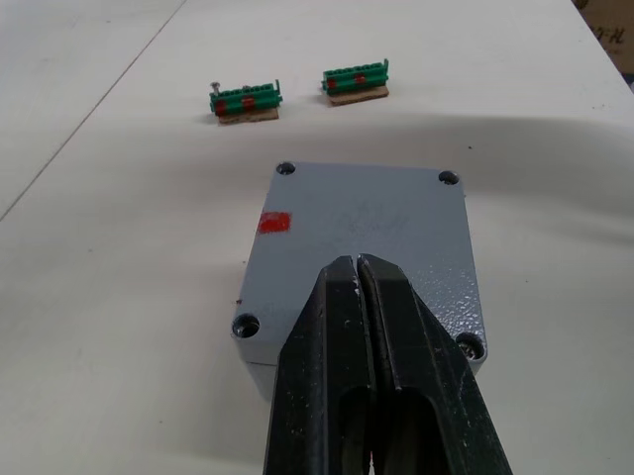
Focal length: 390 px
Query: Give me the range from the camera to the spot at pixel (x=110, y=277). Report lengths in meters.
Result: Roughly 0.191 meters.
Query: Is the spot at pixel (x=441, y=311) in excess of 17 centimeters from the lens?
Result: No.
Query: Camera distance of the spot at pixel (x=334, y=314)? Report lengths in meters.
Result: Roughly 0.070 meters.
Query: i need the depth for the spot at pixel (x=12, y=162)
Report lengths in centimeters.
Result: Roughly 24.9 centimeters.
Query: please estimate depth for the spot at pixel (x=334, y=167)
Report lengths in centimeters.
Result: Roughly 14.5 centimeters.
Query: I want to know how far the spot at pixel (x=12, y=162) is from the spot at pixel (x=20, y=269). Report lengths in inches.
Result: Roughly 3.8 inches.
